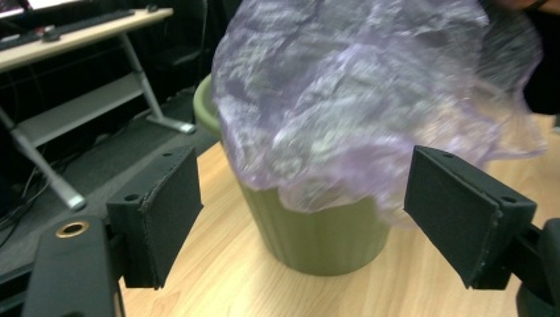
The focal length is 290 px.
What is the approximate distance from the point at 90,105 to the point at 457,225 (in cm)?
209.1

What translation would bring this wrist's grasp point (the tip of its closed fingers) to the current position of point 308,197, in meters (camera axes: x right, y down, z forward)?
(0.009, 0.018, 0.077)

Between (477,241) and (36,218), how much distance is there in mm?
1906

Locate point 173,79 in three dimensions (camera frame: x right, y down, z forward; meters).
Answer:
(-0.824, -0.610, 2.215)

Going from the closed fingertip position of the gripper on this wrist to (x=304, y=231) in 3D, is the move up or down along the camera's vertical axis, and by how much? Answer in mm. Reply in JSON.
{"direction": "down", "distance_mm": 59}

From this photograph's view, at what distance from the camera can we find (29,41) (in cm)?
130.3

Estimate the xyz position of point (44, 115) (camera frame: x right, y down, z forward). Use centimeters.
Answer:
(-130.6, -23.9, 157.3)

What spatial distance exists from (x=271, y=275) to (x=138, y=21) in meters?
1.587

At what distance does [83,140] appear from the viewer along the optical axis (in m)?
1.910

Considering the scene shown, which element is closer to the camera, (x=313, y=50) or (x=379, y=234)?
(x=313, y=50)

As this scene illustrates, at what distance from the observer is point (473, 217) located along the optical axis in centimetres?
7.3

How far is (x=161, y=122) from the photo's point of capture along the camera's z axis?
2.050m

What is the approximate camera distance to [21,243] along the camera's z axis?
4.335ft

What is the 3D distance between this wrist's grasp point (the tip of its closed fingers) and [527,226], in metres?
0.068

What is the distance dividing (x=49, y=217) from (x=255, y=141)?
5.673 feet

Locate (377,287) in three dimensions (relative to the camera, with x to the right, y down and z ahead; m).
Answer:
(0.101, 0.134, 0.297)

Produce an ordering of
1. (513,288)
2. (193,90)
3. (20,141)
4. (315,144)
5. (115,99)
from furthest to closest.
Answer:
(193,90) → (115,99) → (20,141) → (513,288) → (315,144)

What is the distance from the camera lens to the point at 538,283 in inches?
2.46

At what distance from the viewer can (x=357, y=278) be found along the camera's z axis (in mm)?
307

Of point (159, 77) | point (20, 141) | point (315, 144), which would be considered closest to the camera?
point (315, 144)

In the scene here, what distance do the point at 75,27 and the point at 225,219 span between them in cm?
162.6

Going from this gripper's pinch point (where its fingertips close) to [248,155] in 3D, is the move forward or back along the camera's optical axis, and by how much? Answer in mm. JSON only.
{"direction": "forward", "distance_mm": 83}

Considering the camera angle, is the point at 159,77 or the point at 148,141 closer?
the point at 148,141

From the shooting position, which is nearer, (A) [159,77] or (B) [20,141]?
(B) [20,141]

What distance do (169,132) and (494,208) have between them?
208.2 centimetres

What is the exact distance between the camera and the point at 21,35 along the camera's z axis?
1.365 metres

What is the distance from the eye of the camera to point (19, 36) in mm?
1360
